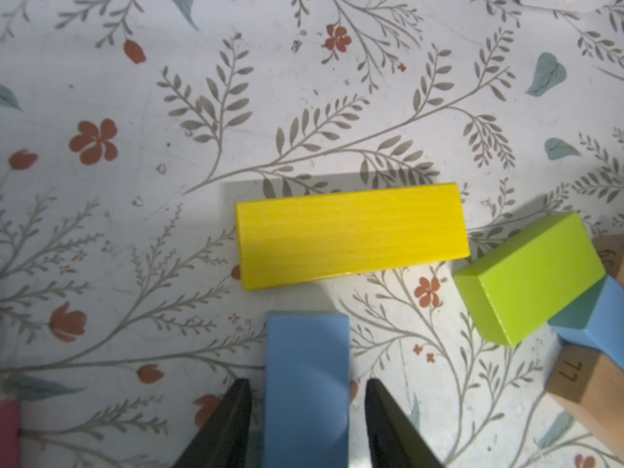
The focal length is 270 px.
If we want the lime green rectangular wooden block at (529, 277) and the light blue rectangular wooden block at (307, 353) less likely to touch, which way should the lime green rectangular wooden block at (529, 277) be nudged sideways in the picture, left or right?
right

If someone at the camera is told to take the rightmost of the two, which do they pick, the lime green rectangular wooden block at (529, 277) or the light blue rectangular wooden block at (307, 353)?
the lime green rectangular wooden block

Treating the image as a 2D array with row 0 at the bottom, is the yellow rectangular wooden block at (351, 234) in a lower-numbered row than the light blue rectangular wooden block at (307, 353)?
no

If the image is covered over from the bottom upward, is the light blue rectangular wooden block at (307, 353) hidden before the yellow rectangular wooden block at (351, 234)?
yes

